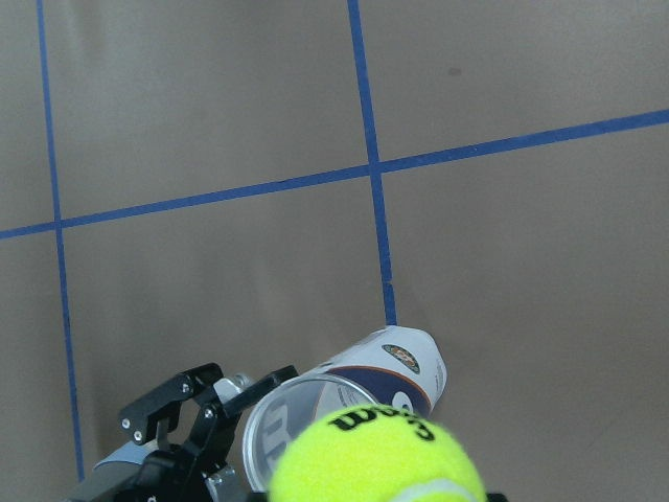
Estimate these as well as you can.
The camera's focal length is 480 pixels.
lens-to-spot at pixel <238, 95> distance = 0.486 m
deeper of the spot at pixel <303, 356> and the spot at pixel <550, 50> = The spot at pixel <303, 356>
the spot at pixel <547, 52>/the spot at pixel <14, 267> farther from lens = The spot at pixel <14, 267>
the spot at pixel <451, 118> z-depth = 0.410 m
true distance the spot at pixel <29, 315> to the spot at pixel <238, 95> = 0.387 m
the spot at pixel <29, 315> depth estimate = 0.600 m
